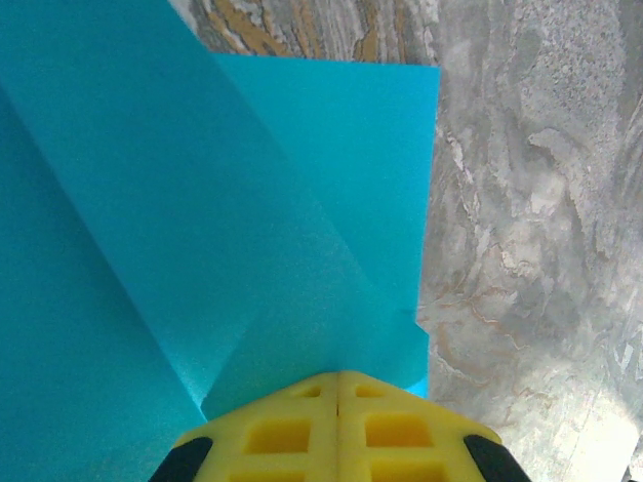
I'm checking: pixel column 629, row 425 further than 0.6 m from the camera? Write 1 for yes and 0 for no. 0
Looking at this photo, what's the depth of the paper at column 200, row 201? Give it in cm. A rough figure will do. Approx. 6 cm.
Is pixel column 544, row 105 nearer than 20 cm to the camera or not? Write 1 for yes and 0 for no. 1
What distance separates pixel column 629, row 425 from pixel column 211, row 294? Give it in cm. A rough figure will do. Approx. 48 cm.
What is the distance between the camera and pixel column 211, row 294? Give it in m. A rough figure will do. Approx. 0.07 m.
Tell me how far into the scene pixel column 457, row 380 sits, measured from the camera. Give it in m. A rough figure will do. Approx. 0.13 m.
